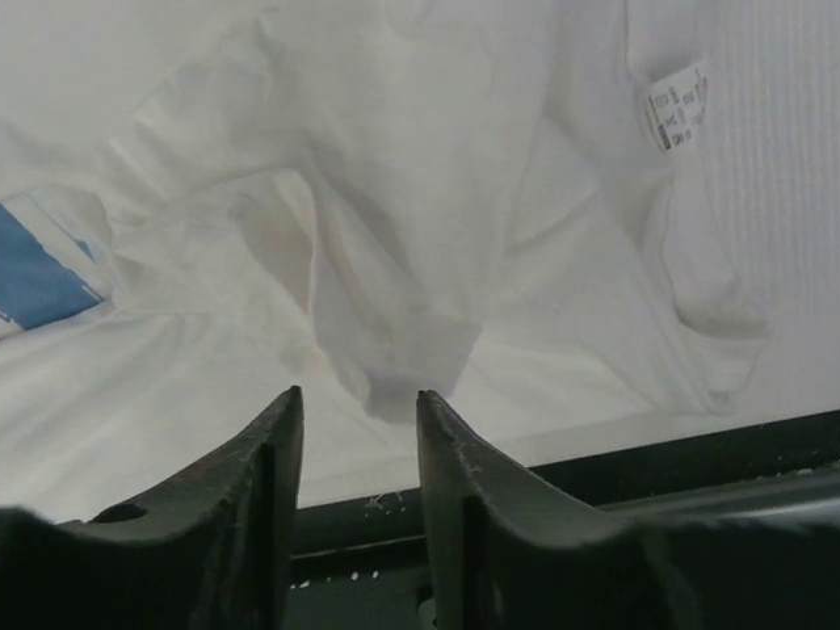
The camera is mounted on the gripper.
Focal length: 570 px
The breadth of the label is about 0.019 m.
